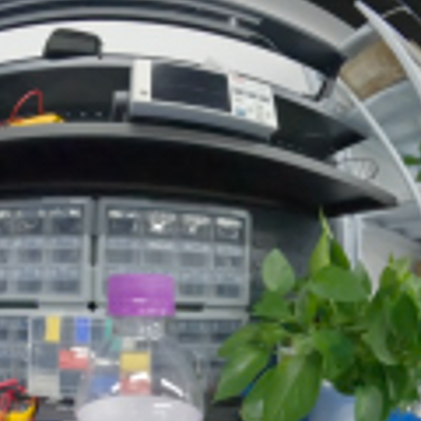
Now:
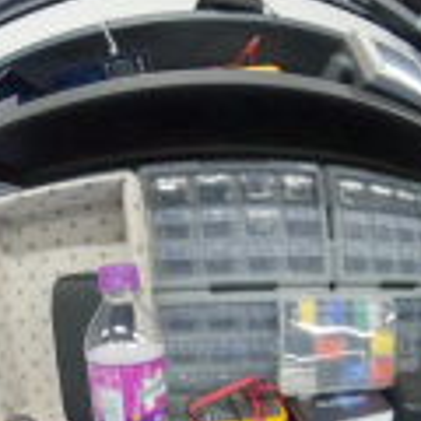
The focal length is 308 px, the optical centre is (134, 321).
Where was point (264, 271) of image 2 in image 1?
[28, 292]
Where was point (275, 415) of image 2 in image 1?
[20, 411]
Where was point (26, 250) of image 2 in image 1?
out of view
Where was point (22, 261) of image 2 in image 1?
out of view
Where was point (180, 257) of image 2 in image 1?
out of view
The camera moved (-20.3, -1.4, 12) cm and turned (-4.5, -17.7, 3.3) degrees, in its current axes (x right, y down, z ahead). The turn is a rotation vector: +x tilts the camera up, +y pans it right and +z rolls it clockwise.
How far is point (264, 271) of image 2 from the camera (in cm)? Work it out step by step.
Same point in image 1: (28, 292)
Lens distortion: too large to triangulate
Depth by eye ≈ 39.6 cm
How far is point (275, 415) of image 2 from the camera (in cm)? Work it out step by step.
Same point in image 1: (20, 411)
Lens distortion: too large to triangulate
Depth by eye ≈ 34.6 cm
